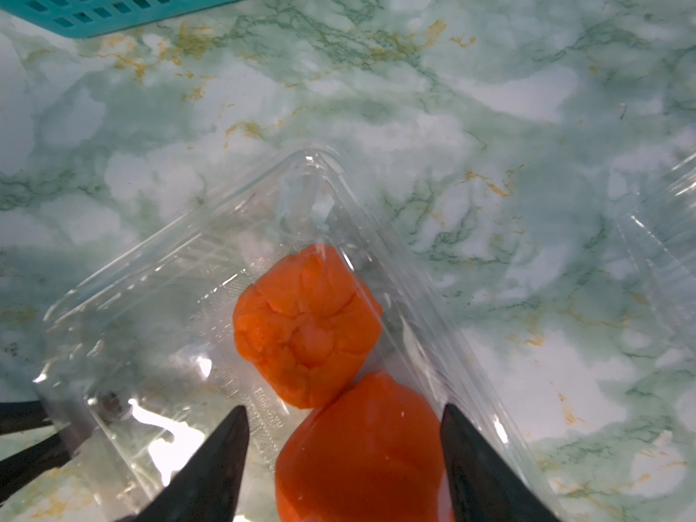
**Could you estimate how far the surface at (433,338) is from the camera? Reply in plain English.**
About 168 millimetres from the camera.

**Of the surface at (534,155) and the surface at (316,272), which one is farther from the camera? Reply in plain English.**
The surface at (534,155) is the farther one.

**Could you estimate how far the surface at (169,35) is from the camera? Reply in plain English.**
Approximately 167 millimetres.

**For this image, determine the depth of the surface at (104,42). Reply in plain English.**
The depth is 166 millimetres.

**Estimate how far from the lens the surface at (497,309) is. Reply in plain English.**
The surface at (497,309) sits about 170 millimetres away.

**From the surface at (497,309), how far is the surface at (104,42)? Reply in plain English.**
I get 273 millimetres.

